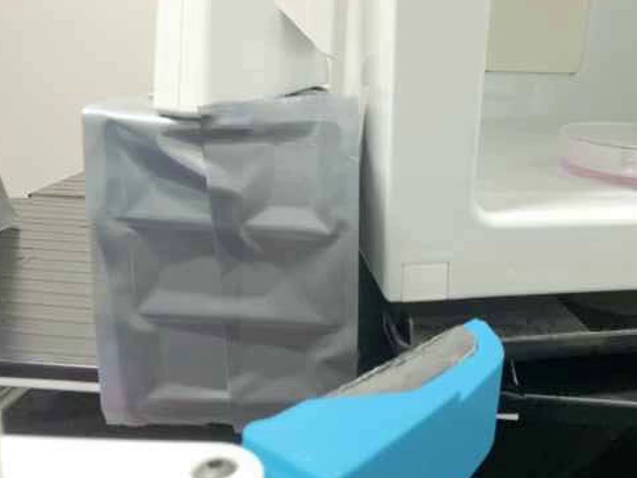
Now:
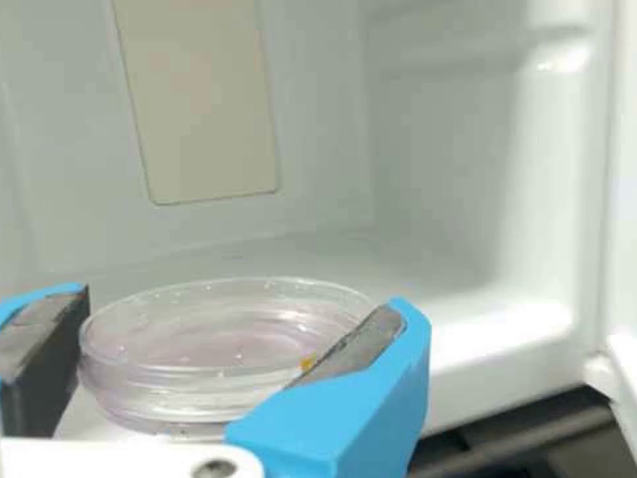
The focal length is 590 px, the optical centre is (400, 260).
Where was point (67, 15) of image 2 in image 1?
out of view
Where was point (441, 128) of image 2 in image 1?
out of view
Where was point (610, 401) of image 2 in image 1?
out of view
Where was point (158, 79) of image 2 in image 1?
out of view
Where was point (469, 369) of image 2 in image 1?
out of view
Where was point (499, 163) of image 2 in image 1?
out of view
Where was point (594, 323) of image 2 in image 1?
out of view
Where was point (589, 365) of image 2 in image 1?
out of view
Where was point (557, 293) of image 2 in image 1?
out of view
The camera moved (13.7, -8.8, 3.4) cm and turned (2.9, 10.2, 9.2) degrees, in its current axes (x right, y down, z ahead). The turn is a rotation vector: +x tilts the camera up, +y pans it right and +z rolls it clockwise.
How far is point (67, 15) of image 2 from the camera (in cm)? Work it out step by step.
In image 1: out of view, so can't triangulate
Estimated depth ≈ 40.3 cm
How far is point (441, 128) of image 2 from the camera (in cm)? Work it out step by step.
In image 1: out of view, so can't triangulate
Estimated depth ≈ 40.4 cm
